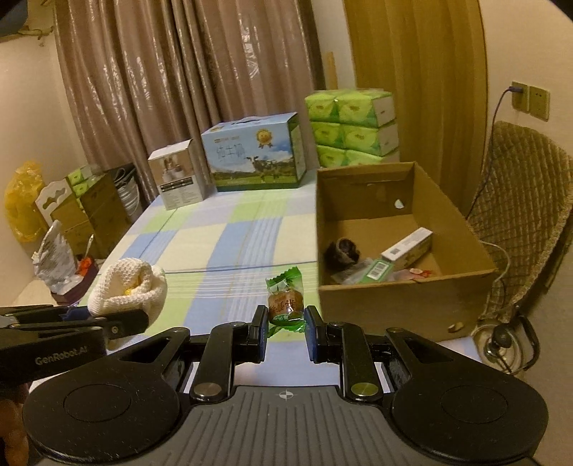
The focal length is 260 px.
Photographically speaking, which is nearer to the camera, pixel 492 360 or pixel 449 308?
pixel 449 308

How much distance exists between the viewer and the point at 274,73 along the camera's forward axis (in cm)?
136.1

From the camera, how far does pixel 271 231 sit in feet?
2.06

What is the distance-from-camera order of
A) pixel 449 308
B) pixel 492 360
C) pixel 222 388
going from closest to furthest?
pixel 222 388 → pixel 449 308 → pixel 492 360

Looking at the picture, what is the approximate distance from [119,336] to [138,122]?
6.089 ft

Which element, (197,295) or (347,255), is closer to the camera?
(347,255)

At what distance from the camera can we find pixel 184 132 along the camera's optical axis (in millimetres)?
1563

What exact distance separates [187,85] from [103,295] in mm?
1660

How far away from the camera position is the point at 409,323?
297 mm

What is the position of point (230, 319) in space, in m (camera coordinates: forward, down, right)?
(0.436, 0.119, -0.091)

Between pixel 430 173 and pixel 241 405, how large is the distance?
1008mm

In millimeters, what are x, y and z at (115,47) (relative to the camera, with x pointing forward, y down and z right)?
(1146, -1346, -1134)

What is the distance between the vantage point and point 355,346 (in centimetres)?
7.9

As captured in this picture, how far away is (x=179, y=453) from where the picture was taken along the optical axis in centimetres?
3.6

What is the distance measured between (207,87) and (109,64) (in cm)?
79.2

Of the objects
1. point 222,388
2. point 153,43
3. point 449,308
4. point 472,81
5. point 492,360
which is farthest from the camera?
point 153,43

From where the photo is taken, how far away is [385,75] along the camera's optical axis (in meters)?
0.66

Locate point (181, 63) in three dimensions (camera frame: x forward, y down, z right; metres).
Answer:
(1.279, -1.135, -0.636)

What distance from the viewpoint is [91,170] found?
1.31m

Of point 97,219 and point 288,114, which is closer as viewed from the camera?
point 288,114

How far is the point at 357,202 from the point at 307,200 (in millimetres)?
175

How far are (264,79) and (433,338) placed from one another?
5.101 ft

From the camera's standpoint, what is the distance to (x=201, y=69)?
1300mm
